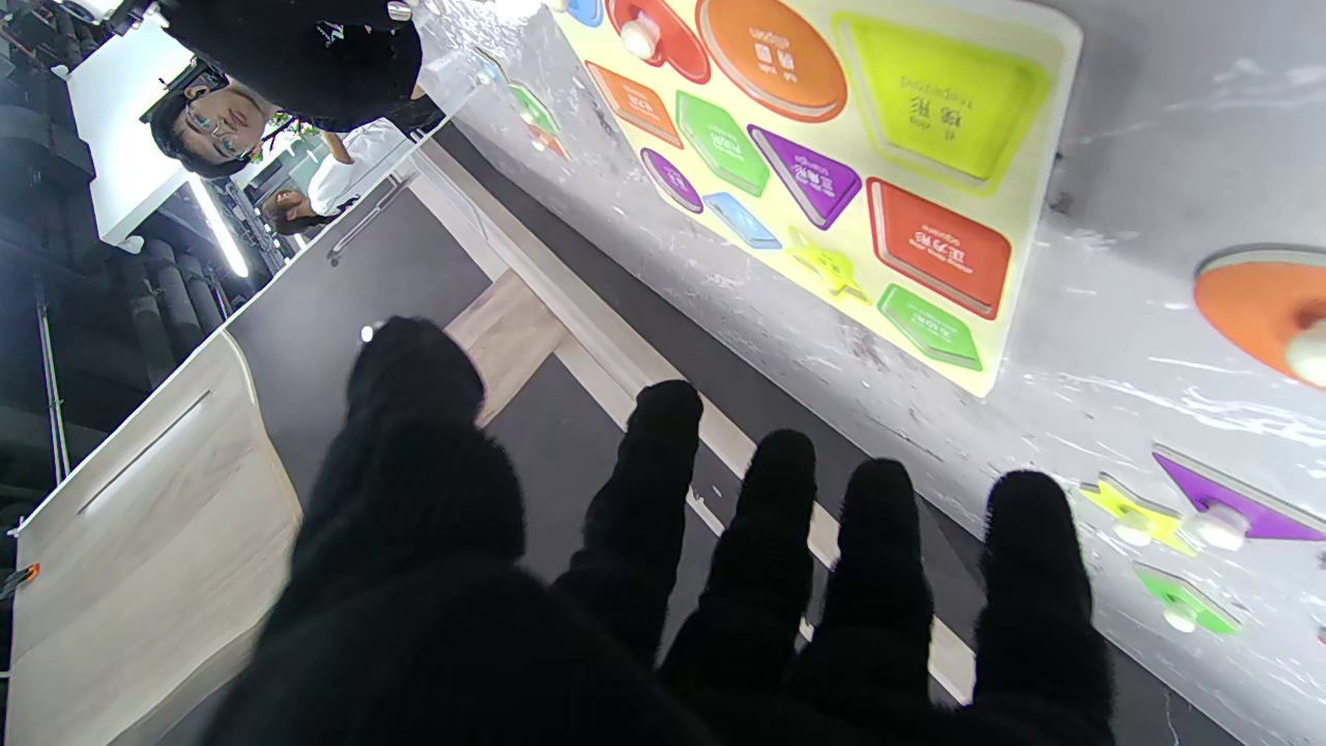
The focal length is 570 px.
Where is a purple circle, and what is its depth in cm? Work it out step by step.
Position in the image: (669, 179)
Edges: (642, 150), (702, 211)
Span in the image = sqrt((702 - 642)^2 + (211 - 150)^2) = 86 px
Physical span ≈ 4.5 cm
Depth = focal length * physical span / span in the image = 570 * 4.5 / 86 = 29.8 cm
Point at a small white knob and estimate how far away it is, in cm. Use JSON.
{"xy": [1305, 353], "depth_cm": 10.6}
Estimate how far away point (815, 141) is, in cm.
18.4
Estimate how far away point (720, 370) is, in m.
0.668
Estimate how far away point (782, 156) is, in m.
0.205
